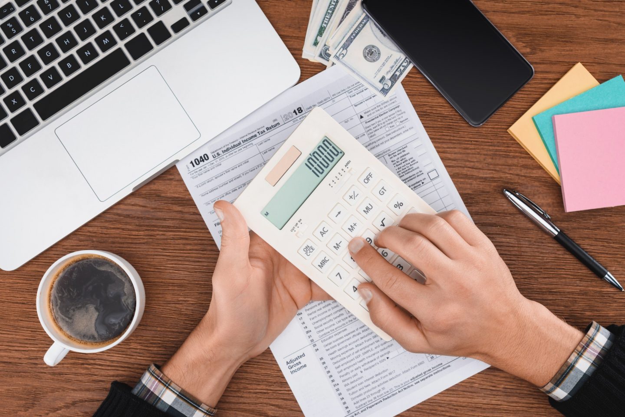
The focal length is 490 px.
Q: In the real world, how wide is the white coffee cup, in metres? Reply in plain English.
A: Probably around 0.084 m.
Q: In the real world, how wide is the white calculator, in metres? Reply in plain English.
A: Probably around 0.118 m.
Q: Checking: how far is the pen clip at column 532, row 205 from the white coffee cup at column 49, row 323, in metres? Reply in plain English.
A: The distance is about 0.427 m.
